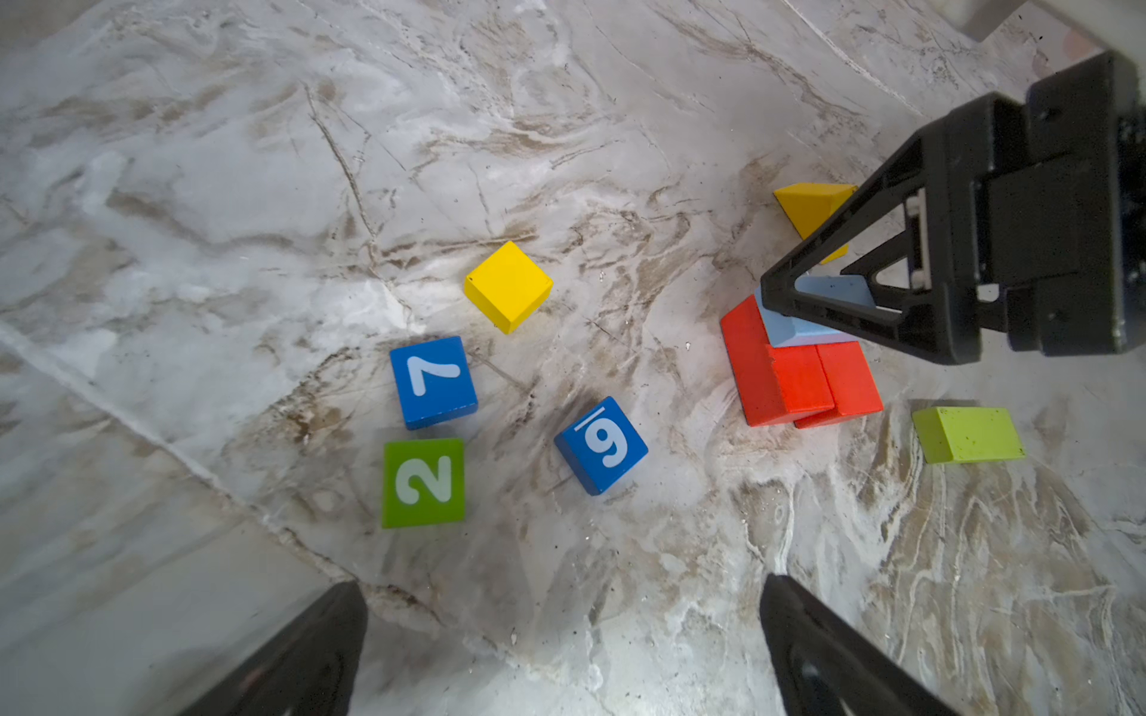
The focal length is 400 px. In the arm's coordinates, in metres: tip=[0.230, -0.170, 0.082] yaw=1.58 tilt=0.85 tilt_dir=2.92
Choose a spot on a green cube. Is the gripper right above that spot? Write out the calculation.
Green cube: pixel (424, 483)
Spot straight below the gripper: (513, 580)
Gap right in the picture ≈ -0.038 m
Gap up in the picture ≈ 0.034 m
Picture right, in the arm's axes = (cos(yaw), sin(yaw)) = (cos(1.58), sin(1.58)) = (-0.009, 1.000)
Picture up, in the arm's axes = (-sin(yaw), cos(yaw)) = (-1.000, -0.009)
Move = gap right * picture right + gap up * picture up = -0.038 * (-0.009, 1.000) + 0.034 * (-1.000, -0.009) = (-0.034, -0.038) m
Target = tip + move = (0.230, -0.170) + (-0.034, -0.038) = (0.196, -0.208) m
Distance to move = sqrt((-0.034)^2 + (-0.038)^2) = 0.051 m
Lined up (within 0.02 m)? 0.051 >= 0.02, so no
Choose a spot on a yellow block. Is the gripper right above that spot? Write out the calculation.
Yellow block: pixel (809, 202)
Spot straight below the gripper: (513, 580)
Gap right in the picture ≈ 0.180 m
Gap up in the picture ≈ 0.204 m
Picture right, in the arm's axes = (cos(yaw), sin(yaw)) = (cos(1.58), sin(1.58)) = (-0.009, 1.000)
Picture up, in the arm's axes = (-sin(yaw), cos(yaw)) = (-1.000, -0.009)
Move = gap right * picture right + gap up * picture up = 0.180 * (-0.009, 1.000) + 0.204 * (-1.000, -0.009) = (-0.206, 0.178) m
Target = tip + move = (0.230, -0.170) + (-0.206, 0.178) = (0.024, 0.008) m
Distance to move = sqrt((-0.206)^2 + 0.178^2) = 0.272 m
Lined up (within 0.02 m)? 0.272 >= 0.02, so no
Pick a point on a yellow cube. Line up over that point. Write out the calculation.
Yellow cube: pixel (507, 284)
Spot straight below the gripper: (513, 580)
Gap right in the picture ≈ -0.010 m
Gap up in the picture ≈ 0.119 m
Picture right, in the arm's axes = (cos(yaw), sin(yaw)) = (cos(1.58), sin(1.58)) = (-0.009, 1.000)
Picture up, in the arm's axes = (-sin(yaw), cos(yaw)) = (-1.000, -0.009)
Move = gap right * picture right + gap up * picture up = -0.010 * (-0.009, 1.000) + 0.119 * (-1.000, -0.009) = (-0.119, -0.011) m
Target = tip + move = (0.230, -0.170) + (-0.119, -0.011) = (0.111, -0.181) m
Distance to move = sqrt((-0.119)^2 + (-0.011)^2) = 0.120 m
Already lined up (within 0.02 m)? 0.120 >= 0.02, so no
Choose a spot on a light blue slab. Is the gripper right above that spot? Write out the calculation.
Light blue slab: pixel (789, 332)
Spot straight below the gripper: (513, 580)
Gap right in the picture ≈ 0.118 m
Gap up in the picture ≈ 0.099 m
Picture right, in the arm's axes = (cos(yaw), sin(yaw)) = (cos(1.58), sin(1.58)) = (-0.009, 1.000)
Picture up, in the arm's axes = (-sin(yaw), cos(yaw)) = (-1.000, -0.009)
Move = gap right * picture right + gap up * picture up = 0.118 * (-0.009, 1.000) + 0.099 * (-1.000, -0.009) = (-0.100, 0.117) m
Target = tip + move = (0.230, -0.170) + (-0.100, 0.117) = (0.130, -0.053) m
Distance to move = sqrt((-0.100)^2 + 0.117^2) = 0.154 m
Lined up (within 0.02 m)? 0.154 >= 0.02, so no
